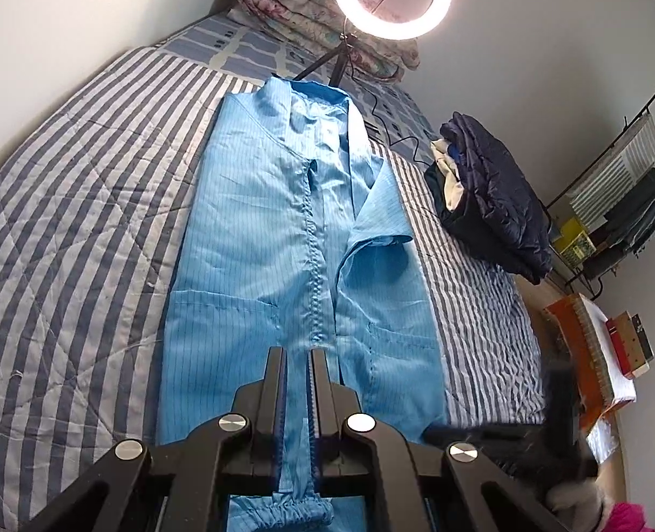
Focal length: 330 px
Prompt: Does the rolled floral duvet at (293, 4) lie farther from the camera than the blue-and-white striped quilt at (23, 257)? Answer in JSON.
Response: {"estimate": true}

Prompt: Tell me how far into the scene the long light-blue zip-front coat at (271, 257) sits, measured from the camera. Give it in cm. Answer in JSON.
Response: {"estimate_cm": 32.8}

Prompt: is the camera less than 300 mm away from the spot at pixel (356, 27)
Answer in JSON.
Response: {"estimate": false}

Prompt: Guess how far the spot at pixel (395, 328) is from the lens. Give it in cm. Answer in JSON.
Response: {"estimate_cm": 37.1}

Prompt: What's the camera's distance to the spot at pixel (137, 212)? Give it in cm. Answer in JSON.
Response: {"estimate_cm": 27.5}

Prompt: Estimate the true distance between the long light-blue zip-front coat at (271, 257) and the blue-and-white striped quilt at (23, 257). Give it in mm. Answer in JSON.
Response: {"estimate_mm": 236}

